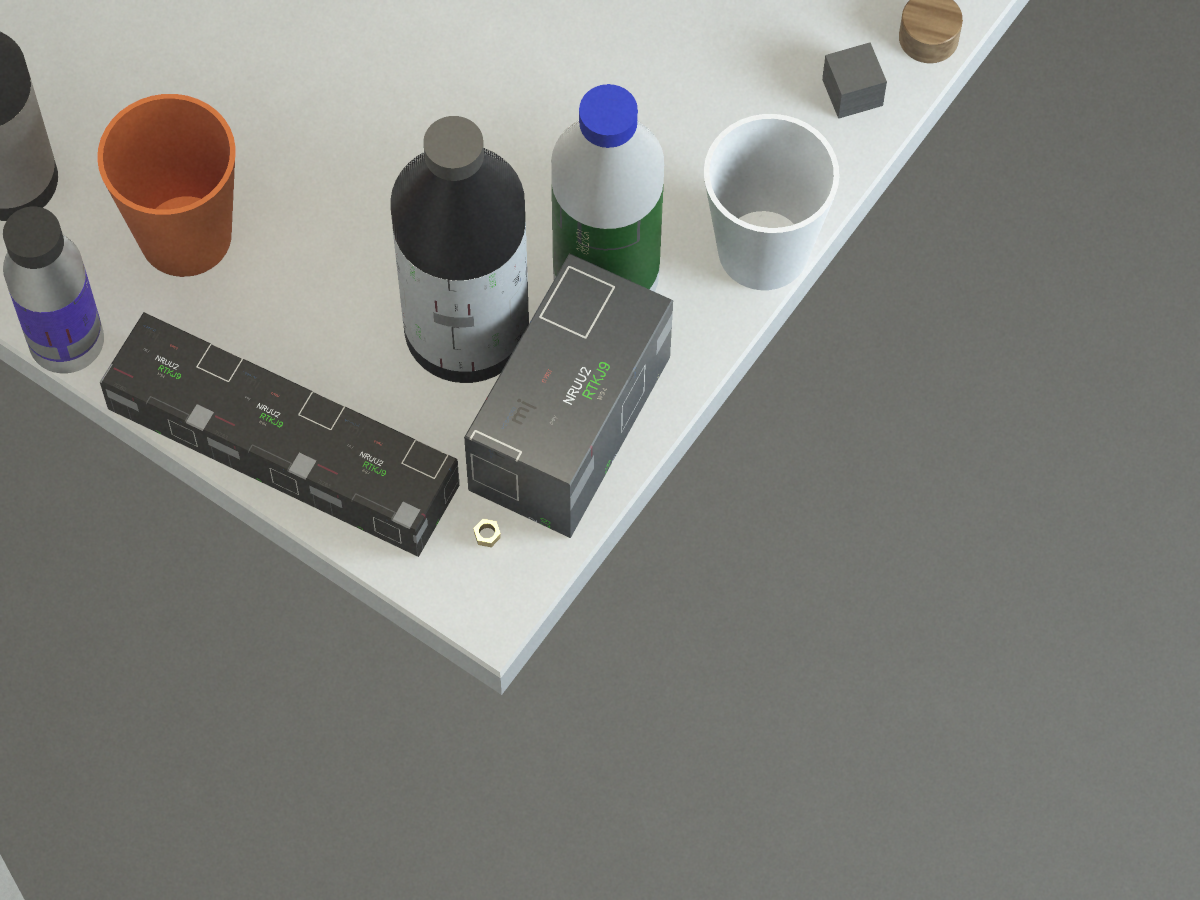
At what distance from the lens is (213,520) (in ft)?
8.617

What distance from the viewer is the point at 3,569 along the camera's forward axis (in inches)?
102.71

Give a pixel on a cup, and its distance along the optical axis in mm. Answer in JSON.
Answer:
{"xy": [172, 173], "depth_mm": 1868}

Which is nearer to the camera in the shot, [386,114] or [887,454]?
[386,114]

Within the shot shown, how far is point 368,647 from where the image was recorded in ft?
8.477

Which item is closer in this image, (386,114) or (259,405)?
(259,405)

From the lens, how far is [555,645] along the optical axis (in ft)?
8.481

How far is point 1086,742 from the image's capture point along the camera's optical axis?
2.555 m

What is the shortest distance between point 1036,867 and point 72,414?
836mm

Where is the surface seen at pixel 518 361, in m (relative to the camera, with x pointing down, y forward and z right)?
(-0.047, 1.771, -0.043)

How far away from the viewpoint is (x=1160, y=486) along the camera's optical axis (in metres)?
2.642

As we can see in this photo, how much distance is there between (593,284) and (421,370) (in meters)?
0.120

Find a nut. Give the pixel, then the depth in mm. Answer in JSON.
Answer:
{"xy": [487, 525], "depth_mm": 1807}

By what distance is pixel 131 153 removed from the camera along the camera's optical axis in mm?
1833

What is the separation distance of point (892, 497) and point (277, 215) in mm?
873

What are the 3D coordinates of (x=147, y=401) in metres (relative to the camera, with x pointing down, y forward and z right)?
(-0.026, 1.800, -0.244)

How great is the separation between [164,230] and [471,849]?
2.756 feet

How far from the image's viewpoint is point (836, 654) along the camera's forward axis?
2583 millimetres
